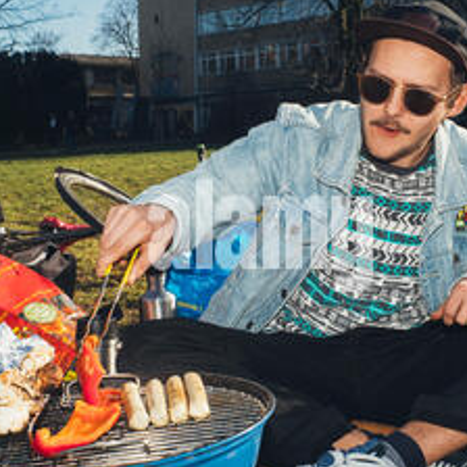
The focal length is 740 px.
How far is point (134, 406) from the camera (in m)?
2.188
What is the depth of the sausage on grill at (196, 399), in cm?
228.7
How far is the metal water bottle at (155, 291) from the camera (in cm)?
368.6
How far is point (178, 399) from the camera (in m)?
2.248
